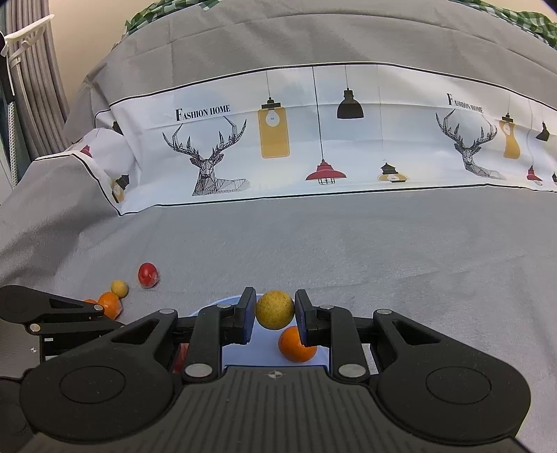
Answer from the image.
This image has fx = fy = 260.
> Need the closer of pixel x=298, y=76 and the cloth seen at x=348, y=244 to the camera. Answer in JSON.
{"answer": "cloth seen at x=348, y=244"}
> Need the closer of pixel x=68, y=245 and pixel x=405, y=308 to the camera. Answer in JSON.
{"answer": "pixel x=405, y=308"}
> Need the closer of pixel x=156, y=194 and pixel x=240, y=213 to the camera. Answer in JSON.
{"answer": "pixel x=240, y=213"}
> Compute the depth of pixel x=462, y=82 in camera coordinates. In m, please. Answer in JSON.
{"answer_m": 0.403}
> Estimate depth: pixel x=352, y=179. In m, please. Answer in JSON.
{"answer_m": 0.487}
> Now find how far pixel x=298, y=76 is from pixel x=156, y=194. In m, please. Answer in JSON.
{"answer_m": 0.399}
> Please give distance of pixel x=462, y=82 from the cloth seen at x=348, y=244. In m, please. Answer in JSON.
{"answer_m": 0.487}
